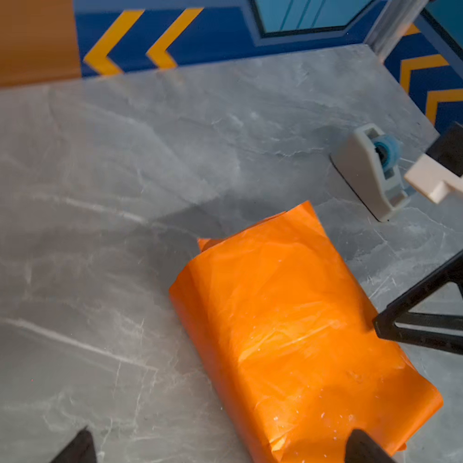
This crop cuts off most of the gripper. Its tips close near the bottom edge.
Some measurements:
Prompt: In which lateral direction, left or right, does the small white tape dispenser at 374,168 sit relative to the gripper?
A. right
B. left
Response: A. right

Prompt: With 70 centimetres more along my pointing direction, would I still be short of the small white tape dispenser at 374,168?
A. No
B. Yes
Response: A. No

